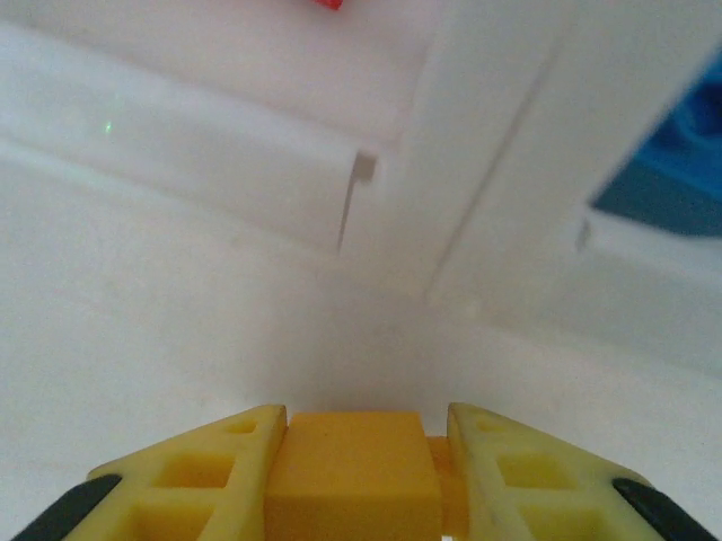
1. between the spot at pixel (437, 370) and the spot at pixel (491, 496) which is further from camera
the spot at pixel (437, 370)
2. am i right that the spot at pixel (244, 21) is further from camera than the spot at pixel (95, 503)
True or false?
true
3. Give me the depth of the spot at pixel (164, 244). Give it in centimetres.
11.0 centimetres
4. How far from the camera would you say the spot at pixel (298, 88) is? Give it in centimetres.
10.2 centimetres
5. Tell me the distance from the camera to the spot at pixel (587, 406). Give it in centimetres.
10.5 centimetres
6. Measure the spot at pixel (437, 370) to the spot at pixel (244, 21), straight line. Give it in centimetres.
9.3 centimetres
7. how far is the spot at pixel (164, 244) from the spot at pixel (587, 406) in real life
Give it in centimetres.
11.0 centimetres
